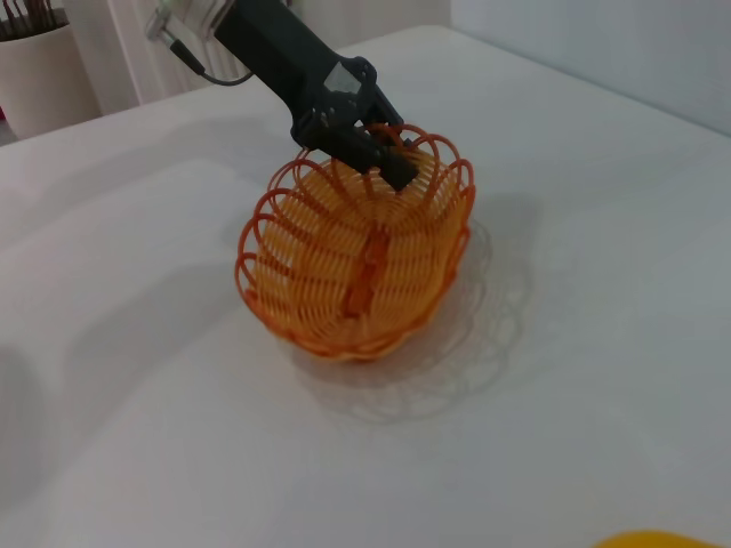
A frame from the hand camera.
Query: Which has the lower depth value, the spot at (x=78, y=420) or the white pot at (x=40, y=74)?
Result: That's the spot at (x=78, y=420).
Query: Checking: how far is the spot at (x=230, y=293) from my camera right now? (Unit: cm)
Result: It's 44.5 centimeters away.
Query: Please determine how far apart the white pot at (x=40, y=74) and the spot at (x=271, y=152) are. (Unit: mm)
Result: roughly 1422 millimeters
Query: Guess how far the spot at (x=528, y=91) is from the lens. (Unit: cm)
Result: It's roughly 64.7 centimeters from the lens.
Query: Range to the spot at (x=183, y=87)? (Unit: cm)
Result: Looks like 172.1 centimeters.
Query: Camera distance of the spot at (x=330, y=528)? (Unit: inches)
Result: Somewhere near 11.7 inches.
